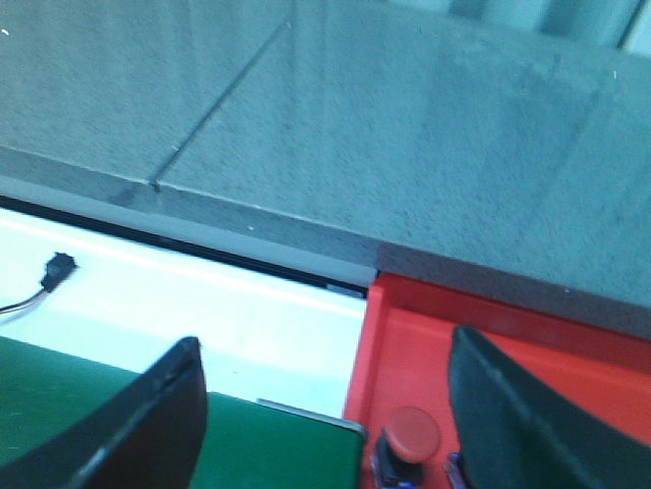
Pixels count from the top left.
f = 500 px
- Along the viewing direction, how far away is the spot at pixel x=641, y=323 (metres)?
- 0.448 metres, roughly.
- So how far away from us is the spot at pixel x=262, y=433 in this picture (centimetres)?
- Roughly 33.7 centimetres from the viewpoint.
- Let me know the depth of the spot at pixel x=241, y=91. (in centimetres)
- Close to 61.6 centimetres.
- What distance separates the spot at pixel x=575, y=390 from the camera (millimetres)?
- Close to 475 millimetres.
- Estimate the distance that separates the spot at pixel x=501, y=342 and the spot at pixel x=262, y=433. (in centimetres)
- Roughly 27.6 centimetres.
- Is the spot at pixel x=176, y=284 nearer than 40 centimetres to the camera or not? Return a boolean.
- false
